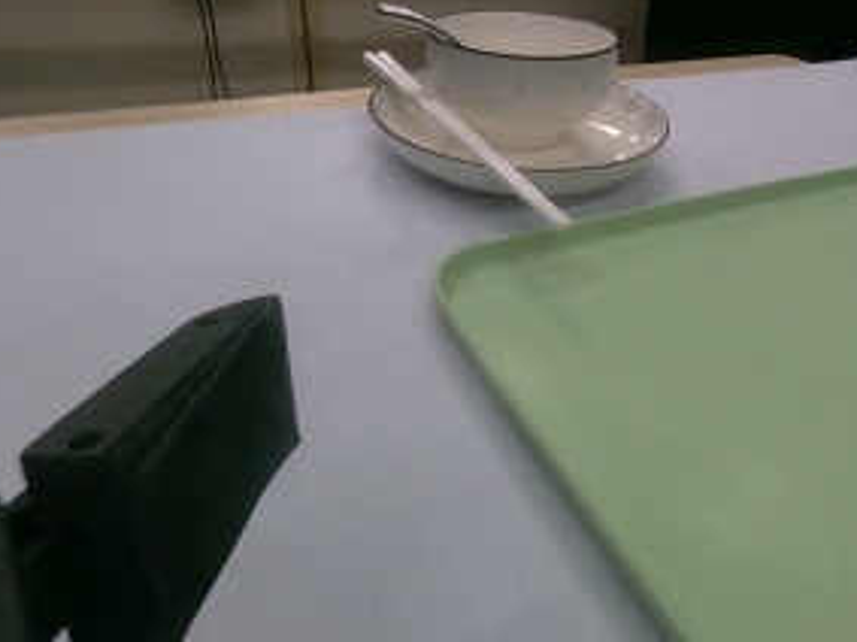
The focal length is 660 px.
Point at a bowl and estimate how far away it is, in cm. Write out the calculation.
Pixel: (522, 80)
Opposite edges: (431, 80), (610, 80)
Size in the image = 610 - 431 = 179 px
True size ~ 10.1 cm
Distance = focal length * true size / size in the image = 660 * 10.1 / 179 = 37.2 cm
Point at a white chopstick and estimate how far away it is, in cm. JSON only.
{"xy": [461, 128], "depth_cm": 34.9}
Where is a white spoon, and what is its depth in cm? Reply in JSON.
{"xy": [395, 13], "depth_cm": 34.9}
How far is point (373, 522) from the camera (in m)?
0.185
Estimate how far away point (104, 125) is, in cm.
46.3
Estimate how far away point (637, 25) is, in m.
1.871
